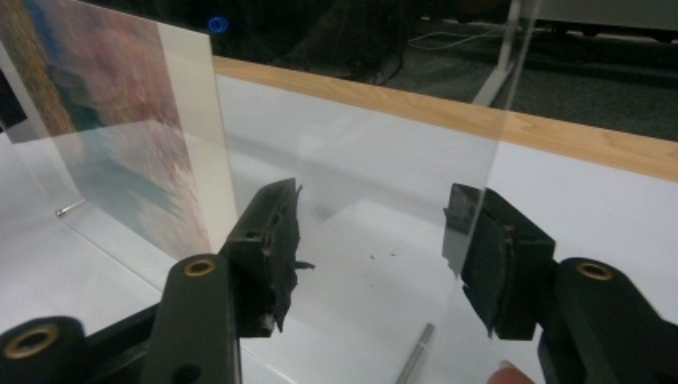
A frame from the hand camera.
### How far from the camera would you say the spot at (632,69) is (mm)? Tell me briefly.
Somewhere near 1496 millimeters.

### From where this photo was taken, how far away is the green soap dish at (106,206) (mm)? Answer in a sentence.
No green soap dish in view, so I can't say.

